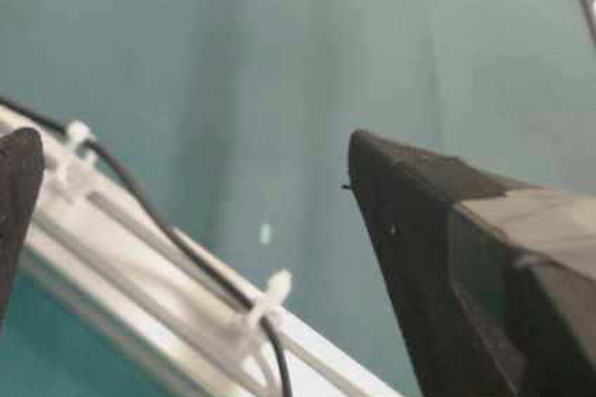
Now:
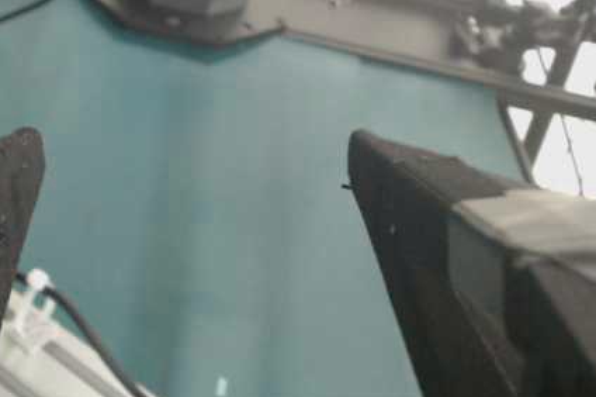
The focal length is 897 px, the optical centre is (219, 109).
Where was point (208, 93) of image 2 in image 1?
out of view
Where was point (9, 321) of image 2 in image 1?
[50, 171]
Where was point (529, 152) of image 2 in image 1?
out of view
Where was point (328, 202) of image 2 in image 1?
[377, 44]
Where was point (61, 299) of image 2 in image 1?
[101, 151]
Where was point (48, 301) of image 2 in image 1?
[89, 153]
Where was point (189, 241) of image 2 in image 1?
[232, 87]
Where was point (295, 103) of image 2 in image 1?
out of view
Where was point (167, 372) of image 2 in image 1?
[211, 219]
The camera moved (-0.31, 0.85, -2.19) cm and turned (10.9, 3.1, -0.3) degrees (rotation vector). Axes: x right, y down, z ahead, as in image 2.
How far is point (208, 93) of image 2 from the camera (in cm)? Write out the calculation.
Same point in image 1: out of view, so can't triangulate
Estimated depth ≈ 73.2 cm
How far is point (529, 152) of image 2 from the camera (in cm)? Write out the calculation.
Same point in image 1: out of view, so can't triangulate
Estimated depth ≈ 77.8 cm
